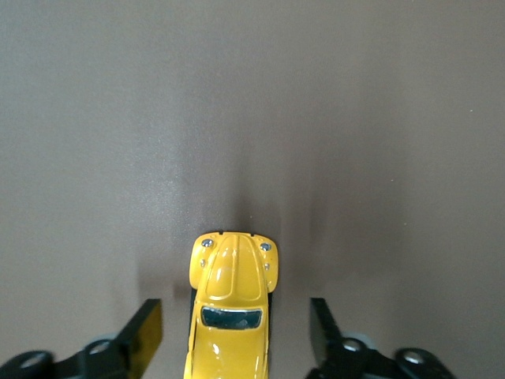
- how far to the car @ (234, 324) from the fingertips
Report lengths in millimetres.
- 18 mm
